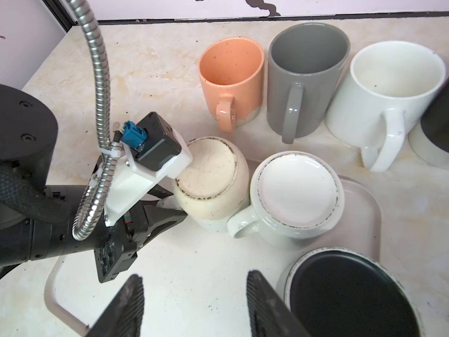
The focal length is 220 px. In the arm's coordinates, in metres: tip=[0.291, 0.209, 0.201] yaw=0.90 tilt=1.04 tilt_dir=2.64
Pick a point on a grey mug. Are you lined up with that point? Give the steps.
Grey mug: pixel (310, 49)
Going straight down, the gripper lands at: (234, 295)
Offset right in the image ≈ 0.128 m
Offset up in the image ≈ 0.241 m
Image right, in the arm's axes = (cos(yaw), sin(yaw)) = (cos(0.90), sin(0.90)) = (0.622, 0.783)
Image up, in the arm's axes = (-sin(yaw), cos(yaw)) = (-0.783, 0.622)
Move = offset right × image right + offset up × image up = 0.128 × (0.622, 0.783) + 0.241 × (-0.783, 0.622) = (-0.109, 0.250) m
Target = tip + move = (0.291, 0.209) + (-0.109, 0.250) = (0.182, 0.459) m
Distance to move = √((-0.109)² + 0.250²) = 0.273 m
Lined up (within 0.02 m)? 0.273 ≥ 0.02, so no
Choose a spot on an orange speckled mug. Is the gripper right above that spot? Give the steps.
Orange speckled mug: pixel (231, 62)
Going straight down, the gripper lands at: (234, 295)
Offset right in the image ≈ 0.032 m
Offset up in the image ≈ 0.287 m
Image right, in the arm's axes = (cos(yaw), sin(yaw)) = (cos(0.90), sin(0.90)) = (0.622, 0.783)
Image up, in the arm's axes = (-sin(yaw), cos(yaw)) = (-0.783, 0.622)
Move = offset right × image right + offset up × image up = 0.032 × (0.622, 0.783) + 0.287 × (-0.783, 0.622) = (-0.205, 0.204) m
Target = tip + move = (0.291, 0.209) + (-0.205, 0.204) = (0.086, 0.413) m
Distance to move = √((-0.205)² + 0.204²) = 0.289 m
Lined up (within 0.02 m)? 0.289 ≥ 0.02, so no
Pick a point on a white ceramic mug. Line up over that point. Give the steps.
White ceramic mug: pixel (391, 84)
Going straight down, the gripper lands at: (234, 295)
Offset right in the image ≈ 0.217 m
Offset up in the image ≈ 0.203 m
Image right, in the arm's axes = (cos(yaw), sin(yaw)) = (cos(0.90), sin(0.90)) = (0.622, 0.783)
Image up, in the arm's axes = (-sin(yaw), cos(yaw)) = (-0.783, 0.622)
Move = offset right × image right + offset up × image up = 0.217 × (0.622, 0.783) + 0.203 × (-0.783, 0.622) = (-0.024, 0.296) m
Target = tip + move = (0.291, 0.209) + (-0.024, 0.296) = (0.267, 0.505) m
Distance to move = √((-0.024)² + 0.296²) = 0.297 m
Lined up to begin with (within 0.02 m)? 0.297 ≥ 0.02, so no
